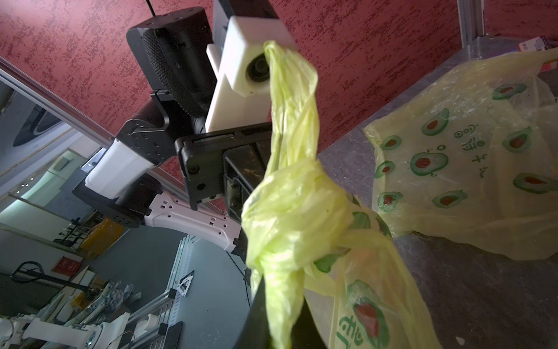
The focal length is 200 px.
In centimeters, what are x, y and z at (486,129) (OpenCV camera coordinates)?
(40.6, -7.4, 37.5)

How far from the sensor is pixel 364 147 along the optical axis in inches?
22.54

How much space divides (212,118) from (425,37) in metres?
0.71

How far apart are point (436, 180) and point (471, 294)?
0.620 ft

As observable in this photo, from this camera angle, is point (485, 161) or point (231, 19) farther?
point (485, 161)

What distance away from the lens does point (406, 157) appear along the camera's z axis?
18.30 inches

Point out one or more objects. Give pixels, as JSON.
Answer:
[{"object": "knot", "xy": [289, 211]}]

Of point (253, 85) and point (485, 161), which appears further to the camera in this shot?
point (485, 161)

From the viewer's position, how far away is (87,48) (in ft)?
1.61

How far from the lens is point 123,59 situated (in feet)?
1.68

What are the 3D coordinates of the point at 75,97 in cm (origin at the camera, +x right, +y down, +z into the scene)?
(-56.2, -19.2, 54.8)

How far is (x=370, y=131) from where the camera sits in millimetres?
555

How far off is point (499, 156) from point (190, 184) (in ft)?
1.61

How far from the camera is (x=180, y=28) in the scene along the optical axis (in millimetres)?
149

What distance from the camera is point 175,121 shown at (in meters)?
0.22

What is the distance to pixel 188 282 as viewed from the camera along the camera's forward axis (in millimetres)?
731

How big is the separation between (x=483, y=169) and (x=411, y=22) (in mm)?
428

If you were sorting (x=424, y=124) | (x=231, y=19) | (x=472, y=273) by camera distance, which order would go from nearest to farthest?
(x=231, y=19), (x=472, y=273), (x=424, y=124)
